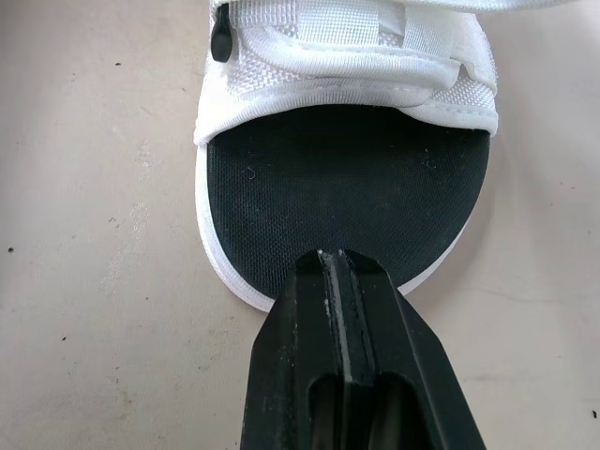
[request] Point (291, 360) — depth in centimeters? Leave out the unit.
[reply] 5.7
[request] Any idea how far point (582, 133) is from point (291, 360) in centimeters? Leave out the unit.
[reply] 19.3
[request] Which one's further back, point (351, 32) or point (473, 347)?
[reply] point (473, 347)
[request] Which is further off, point (573, 348) or point (582, 133)?
[reply] point (582, 133)
[request] depth of point (45, 390)
Use centimeters. Leave out the unit.
[reply] 10.0
